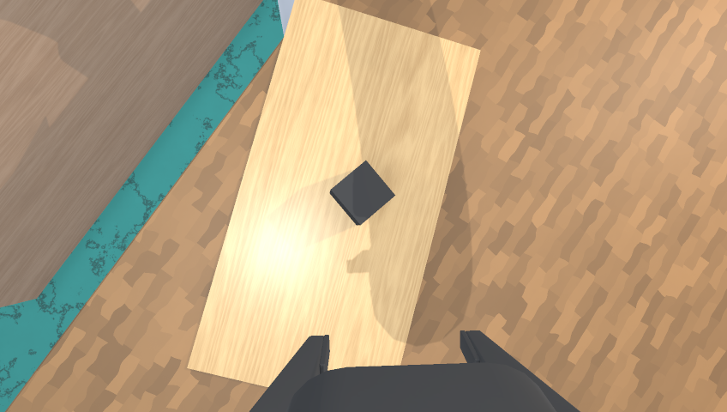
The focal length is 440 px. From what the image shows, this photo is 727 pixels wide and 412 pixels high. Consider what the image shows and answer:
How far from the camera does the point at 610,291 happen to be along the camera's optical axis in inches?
20.48

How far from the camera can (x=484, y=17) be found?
1.713 feet

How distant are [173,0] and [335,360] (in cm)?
77.9

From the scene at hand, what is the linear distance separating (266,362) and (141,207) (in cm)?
87.0

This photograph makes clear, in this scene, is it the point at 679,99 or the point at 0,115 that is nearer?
the point at 679,99

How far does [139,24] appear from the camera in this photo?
826 mm

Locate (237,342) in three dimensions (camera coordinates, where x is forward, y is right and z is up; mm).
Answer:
(472, -134, -145)

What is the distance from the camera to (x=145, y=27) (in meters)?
0.847

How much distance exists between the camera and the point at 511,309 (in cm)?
50.7

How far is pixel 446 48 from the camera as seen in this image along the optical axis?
51.3 centimetres

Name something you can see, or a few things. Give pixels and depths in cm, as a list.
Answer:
- block (362, 193): 44.7 cm

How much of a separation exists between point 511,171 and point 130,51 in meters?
0.755

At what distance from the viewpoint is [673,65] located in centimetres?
54.4

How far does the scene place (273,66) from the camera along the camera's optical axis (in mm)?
494

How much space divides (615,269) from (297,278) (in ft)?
1.220

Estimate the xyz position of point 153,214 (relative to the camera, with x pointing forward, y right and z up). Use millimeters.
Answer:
(472, -225, -9)

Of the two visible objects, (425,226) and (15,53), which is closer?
(425,226)
